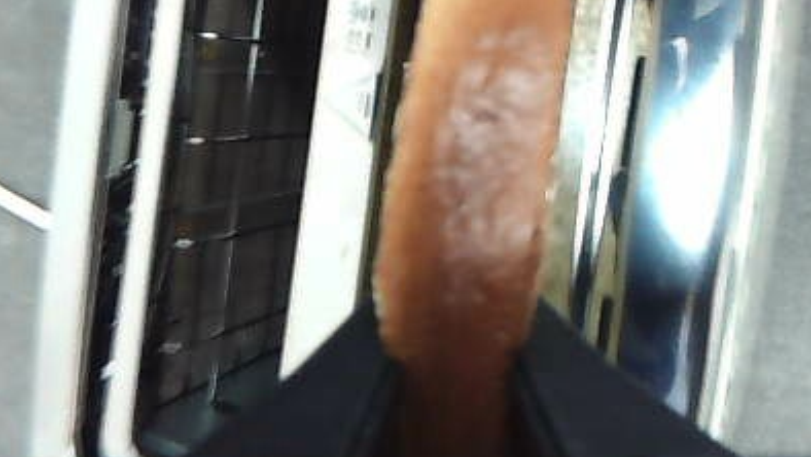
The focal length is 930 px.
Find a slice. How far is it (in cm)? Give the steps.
Position in the image: (470, 114)
Edge pixels: (379, 240), (543, 261)
Apparent size = sqrt((543 - 379)^2 + (261 - 240)^2) = 165 px
Physical size: about 1.7 cm
Distance = focal length * physical size / apparent size = 930 * 1.7 / 165 = 9.6 cm
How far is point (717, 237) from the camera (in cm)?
17.4
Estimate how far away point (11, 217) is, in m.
0.48
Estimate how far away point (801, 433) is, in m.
0.33
